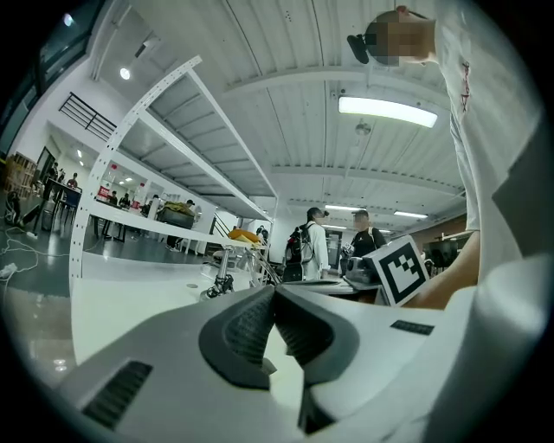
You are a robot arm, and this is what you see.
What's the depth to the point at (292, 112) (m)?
1.53 m.
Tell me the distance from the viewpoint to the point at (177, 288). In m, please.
0.46 m.
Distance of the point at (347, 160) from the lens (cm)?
205 cm.
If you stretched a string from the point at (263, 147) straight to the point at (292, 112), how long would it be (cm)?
100 cm.
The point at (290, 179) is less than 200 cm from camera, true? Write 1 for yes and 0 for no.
0
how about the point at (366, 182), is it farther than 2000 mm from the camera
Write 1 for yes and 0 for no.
1
